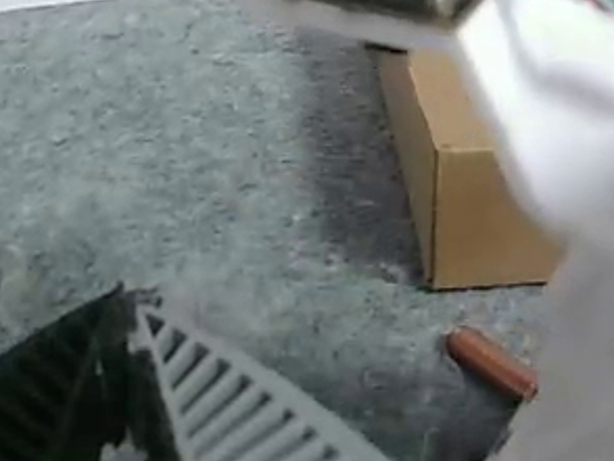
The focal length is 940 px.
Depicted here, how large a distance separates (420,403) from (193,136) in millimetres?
149

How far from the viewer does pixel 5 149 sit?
363mm

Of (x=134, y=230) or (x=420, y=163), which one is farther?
(x=134, y=230)

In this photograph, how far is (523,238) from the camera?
10.88 inches

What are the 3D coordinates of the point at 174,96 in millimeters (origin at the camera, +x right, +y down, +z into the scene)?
(-54, -55, 383)

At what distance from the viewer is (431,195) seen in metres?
0.268

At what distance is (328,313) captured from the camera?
0.939 ft

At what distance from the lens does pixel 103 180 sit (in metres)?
0.344

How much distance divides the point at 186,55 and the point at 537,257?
19.2 cm

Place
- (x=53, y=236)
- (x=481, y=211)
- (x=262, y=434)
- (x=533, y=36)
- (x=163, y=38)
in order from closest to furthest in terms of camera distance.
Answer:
(x=262, y=434) → (x=533, y=36) → (x=481, y=211) → (x=53, y=236) → (x=163, y=38)

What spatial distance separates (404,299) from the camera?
28.9 cm

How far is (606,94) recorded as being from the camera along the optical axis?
137 mm

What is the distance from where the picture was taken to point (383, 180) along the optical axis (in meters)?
0.332

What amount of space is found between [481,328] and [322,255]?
0.054 metres

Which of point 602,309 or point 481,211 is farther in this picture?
point 481,211

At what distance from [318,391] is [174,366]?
0.152 metres

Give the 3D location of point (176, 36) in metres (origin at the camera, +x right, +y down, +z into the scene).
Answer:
(-0.059, -0.089, 0.422)

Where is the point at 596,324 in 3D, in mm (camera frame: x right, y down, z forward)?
(38, 12, 134)

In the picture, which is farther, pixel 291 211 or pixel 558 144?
pixel 291 211

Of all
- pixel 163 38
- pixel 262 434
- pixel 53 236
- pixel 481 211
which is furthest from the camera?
pixel 163 38

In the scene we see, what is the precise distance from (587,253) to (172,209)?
0.687ft

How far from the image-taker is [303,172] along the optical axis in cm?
33.9

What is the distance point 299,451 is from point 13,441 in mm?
30
